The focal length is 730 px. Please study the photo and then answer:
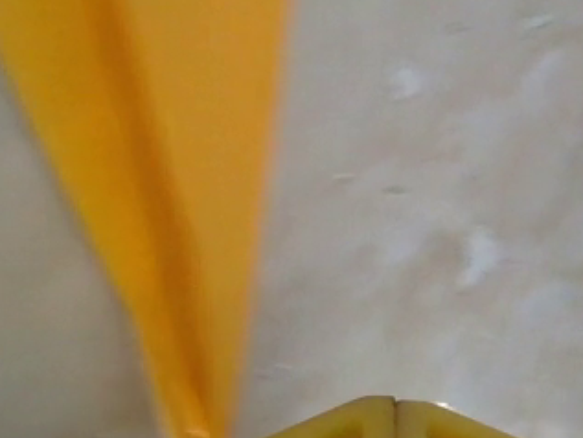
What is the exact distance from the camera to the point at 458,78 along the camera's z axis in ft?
0.403

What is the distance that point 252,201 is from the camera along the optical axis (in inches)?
3.85

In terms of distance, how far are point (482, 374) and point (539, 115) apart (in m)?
0.055

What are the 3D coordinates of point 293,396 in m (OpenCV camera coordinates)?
(0.001, 0.027, 0.112)

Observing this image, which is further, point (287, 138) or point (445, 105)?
point (445, 105)

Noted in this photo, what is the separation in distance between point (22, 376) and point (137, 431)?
0.018 metres

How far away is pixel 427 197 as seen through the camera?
0.407 ft

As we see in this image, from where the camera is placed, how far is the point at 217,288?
0.319 ft

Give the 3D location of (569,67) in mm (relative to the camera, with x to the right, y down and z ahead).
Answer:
(60, -32, 148)

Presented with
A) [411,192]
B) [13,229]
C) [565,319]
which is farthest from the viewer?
[565,319]

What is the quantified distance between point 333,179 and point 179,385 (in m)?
0.036

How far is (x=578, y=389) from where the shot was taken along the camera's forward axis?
186mm

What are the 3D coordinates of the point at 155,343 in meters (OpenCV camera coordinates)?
(-0.016, 0.015, 0.092)

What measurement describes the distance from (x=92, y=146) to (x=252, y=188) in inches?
0.92

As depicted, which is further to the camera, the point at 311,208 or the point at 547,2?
the point at 547,2

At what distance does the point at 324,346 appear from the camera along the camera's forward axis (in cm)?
11.5

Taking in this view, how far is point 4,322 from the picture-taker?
8.0cm

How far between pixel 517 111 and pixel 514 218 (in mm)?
22

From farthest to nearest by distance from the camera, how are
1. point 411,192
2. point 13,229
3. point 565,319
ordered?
point 565,319 > point 411,192 > point 13,229

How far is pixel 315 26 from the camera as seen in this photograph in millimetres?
99

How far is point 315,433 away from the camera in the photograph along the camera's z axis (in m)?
0.083

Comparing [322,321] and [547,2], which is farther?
[547,2]
